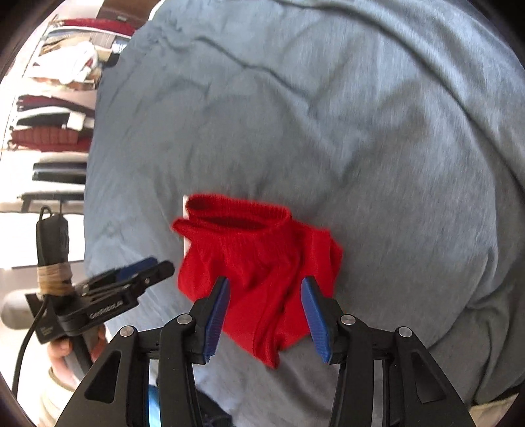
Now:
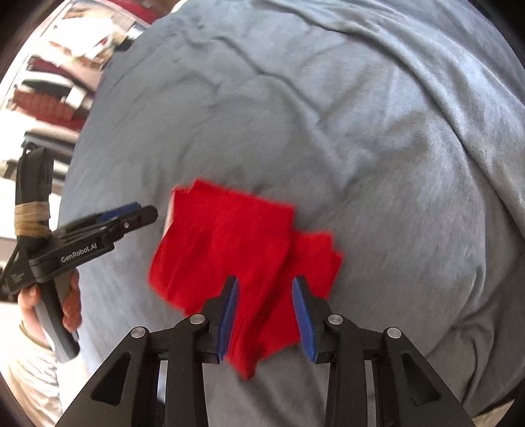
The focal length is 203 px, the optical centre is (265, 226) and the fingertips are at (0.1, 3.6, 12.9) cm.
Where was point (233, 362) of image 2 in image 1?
[258, 353]
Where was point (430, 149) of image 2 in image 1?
[427, 124]
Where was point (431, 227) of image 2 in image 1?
[436, 208]
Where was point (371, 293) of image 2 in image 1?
[378, 280]
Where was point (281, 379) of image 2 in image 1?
[303, 365]
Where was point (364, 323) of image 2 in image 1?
[373, 312]
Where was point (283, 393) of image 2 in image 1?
[307, 378]
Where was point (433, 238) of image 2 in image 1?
[438, 220]
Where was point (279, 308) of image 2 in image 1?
[291, 303]
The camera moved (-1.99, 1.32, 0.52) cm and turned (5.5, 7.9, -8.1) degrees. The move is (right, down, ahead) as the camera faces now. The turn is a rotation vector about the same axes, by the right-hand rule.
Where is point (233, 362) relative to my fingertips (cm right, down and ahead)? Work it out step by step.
Match in image 1: (258, 353)
Lens distortion: large, but it mostly cancels out here
Without the rotation = (258, 353) rotated by (-5.5, -7.9, 8.1) degrees = (207, 380)
Shift in x = 207 - 233 = -26 px
Pixels from centre = 207 - 265 = -58 px
Depth = (focal length · move right - pixels from centre · move ahead) / shift = (203 · (-1.99) - (-58) · 0.52) / (-26) = (-403.97 - (-30.16)) / (-26) = -373.81 / (-26) = 14.4 cm
Right of the camera ≈ -2.7 cm
Down from the camera ≈ 11.6 cm
Offset = (right, down, depth) - fingertips = (-2.7, 11.6, 14.4) - (0.1, 3.6, 12.9) = (-2.8, 8.0, 1.5) cm
Would the fingertips close on that exact spot? no
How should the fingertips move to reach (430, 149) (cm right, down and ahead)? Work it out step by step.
Match in image 1: (427, 124)
Lens distortion: large, but it mostly cancels out here
Without the rotation = (427, 124) rotated by (-5.5, -7.9, 8.1) degrees = (390, 174)
Shift in x = 390 - 430 = -40 px
Pixels from centre = 390 - 265 = 125 px
Depth = (focal length · move right - pixels from centre · move ahead) / shift = (203 · (-1.99) - 125 · 0.52) / (-40) = (-403.97 - 65) / (-40) = -468.97 / (-40) = 11.7 cm
Right of the camera ≈ 13.5 cm
Down from the camera ≈ -6.3 cm
Offset = (right, down, depth) - fingertips = (13.5, -6.3, 11.7) - (0.1, 3.6, 12.9) = (13.4, -9.9, -1.2) cm
Would the fingertips close on that exact spot? no
